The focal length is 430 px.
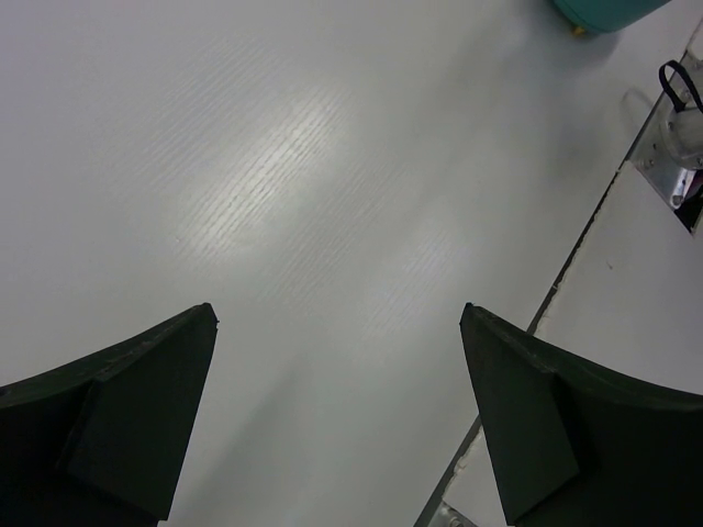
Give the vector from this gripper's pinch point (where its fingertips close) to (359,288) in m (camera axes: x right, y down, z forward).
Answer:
(0.010, 0.001, 0.194)

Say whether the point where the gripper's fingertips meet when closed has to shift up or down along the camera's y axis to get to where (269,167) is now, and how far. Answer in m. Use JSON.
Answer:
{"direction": "up", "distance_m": 0.092}

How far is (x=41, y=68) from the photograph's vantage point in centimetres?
27.6

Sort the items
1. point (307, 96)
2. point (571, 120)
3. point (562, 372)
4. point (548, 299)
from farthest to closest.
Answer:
point (571, 120), point (548, 299), point (307, 96), point (562, 372)

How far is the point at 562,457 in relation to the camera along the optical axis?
7.9 cm

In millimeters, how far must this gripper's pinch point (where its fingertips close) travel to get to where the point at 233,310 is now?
177

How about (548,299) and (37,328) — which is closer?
(37,328)

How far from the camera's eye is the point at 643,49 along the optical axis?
511 mm

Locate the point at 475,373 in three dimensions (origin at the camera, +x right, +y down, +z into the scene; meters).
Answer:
(0.038, 0.035, 0.136)

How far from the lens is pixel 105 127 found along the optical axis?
28.7 centimetres

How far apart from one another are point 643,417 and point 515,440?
0.165ft

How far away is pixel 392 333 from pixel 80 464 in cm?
28.4

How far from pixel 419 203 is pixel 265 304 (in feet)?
0.514

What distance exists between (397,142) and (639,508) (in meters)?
0.338

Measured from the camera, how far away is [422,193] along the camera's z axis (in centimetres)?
37.4

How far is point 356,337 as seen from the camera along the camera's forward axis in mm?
338

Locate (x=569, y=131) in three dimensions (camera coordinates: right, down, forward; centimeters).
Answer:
(22.5, -14.0, 45.0)

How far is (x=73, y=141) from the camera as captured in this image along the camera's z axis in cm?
27.9

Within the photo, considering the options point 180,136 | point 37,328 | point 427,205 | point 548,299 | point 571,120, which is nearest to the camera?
point 37,328

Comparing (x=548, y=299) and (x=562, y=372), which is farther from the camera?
(x=548, y=299)

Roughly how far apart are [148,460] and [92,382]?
32 mm

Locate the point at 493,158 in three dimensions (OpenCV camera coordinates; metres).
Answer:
(0.131, -0.100, 0.408)

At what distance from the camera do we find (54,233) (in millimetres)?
270

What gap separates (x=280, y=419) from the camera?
311 mm

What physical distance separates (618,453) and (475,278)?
0.331 meters

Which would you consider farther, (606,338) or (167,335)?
(606,338)

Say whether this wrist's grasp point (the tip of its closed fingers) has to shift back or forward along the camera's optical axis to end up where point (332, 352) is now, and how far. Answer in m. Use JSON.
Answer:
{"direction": "forward", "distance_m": 0.181}
